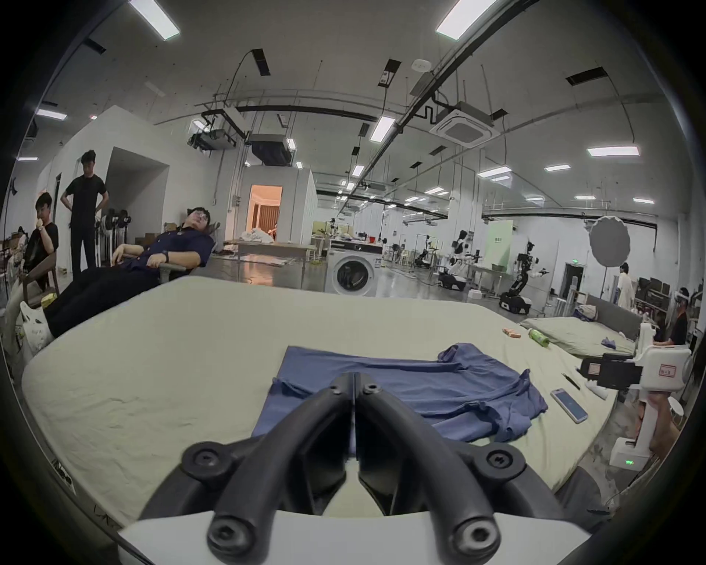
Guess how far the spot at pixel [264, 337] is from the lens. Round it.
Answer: Around 58 centimetres.
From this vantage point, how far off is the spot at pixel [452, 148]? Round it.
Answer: Around 675 centimetres.
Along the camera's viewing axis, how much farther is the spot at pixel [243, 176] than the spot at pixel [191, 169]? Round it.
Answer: Around 185 centimetres.
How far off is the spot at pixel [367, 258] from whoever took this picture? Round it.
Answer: Around 226 centimetres.
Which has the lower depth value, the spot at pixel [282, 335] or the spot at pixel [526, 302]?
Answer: The spot at pixel [282, 335].
